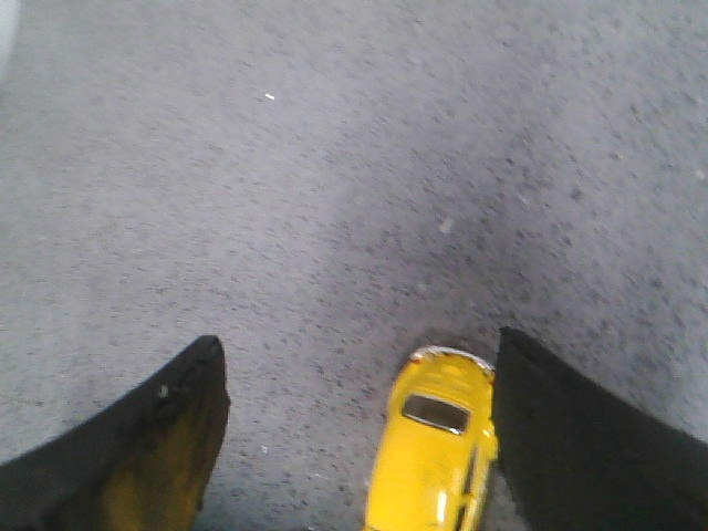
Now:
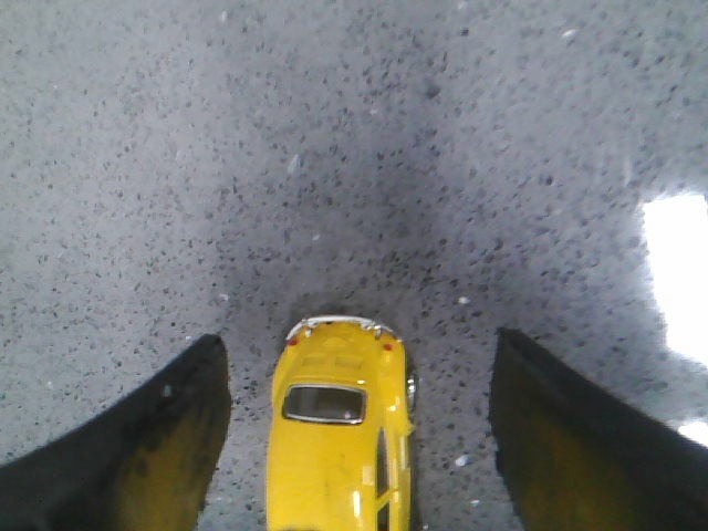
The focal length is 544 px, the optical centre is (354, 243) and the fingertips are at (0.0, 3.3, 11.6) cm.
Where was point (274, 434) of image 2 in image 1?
[390, 427]
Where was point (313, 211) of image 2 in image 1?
[454, 265]
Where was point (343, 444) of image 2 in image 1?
[446, 446]
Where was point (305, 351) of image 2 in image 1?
[426, 370]
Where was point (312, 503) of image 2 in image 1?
[411, 485]
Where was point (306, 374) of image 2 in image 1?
[425, 387]
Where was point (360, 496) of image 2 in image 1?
[448, 490]
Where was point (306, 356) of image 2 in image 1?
[426, 374]
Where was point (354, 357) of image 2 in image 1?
[465, 385]
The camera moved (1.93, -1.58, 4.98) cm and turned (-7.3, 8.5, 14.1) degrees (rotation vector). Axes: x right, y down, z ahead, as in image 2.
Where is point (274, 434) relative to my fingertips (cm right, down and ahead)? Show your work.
Same point in image 1: (390, 427)
Lens distortion: small
Without the rotation = (390, 427) rotated by (7.3, -8.5, -14.1) degrees = (344, 349)
Shift in y = 349 - 434 = -85 px
Pixels from centre = 349 - 243 = 106 px
Depth = (focal length * move down - pixels from centre * move ahead) / shift = (544 * (-1.58) - 106 * 4.98) / (-85) = (-859.52 - 527.88) / (-85) = -1387.4 / (-85) = 16.3 cm
Right of the camera = (x - centre x) * depth / focal length = (274 - 354) * 16.3 / 544 = -2.4 cm
Down from the camera = (y - centre y) * depth / focal length = (434 - 243) * 16.3 / 544 = 5.7 cm
Offset = (right, down, depth) - fingertips = (-2.4, 5.7, 16.3) - (0.0, 3.3, 11.6) = (-2.4, 2.4, 4.7) cm
If I closed now, would that point be between the fingertips? no
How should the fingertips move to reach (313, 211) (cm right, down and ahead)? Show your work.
Same point in image 1: (454, 265)
Lens distortion: small
Without the rotation = (454, 265) rotated by (7.3, -8.5, -14.1) degrees = (367, 181)
Shift in x = 367 - 313 = 54 px
Pixels from centre = 367 - 354 = 13 px
Depth = (focal length * move right - pixels from centre * move ahead) / shift = (544 * 1.93 - 13 * 4.98) / 54 = (1049.92 - 64.74) / 54 = 985.18 / 54 = 18.2 cm
Right of the camera = (x - centre x) * depth / focal length = (313 - 354) * 18.2 / 544 = -1.4 cm
Down from the camera = (y - centre y) * depth / focal length = (211 - 243) * 18.2 / 544 = -1.1 cm
Offset = (right, down, depth) - fingertips = (-1.4, -1.1, 18.2) - (0.0, 3.3, 11.6) = (-1.4, -4.4, 6.6) cm
If I closed now, would that point be between the fingertips? no
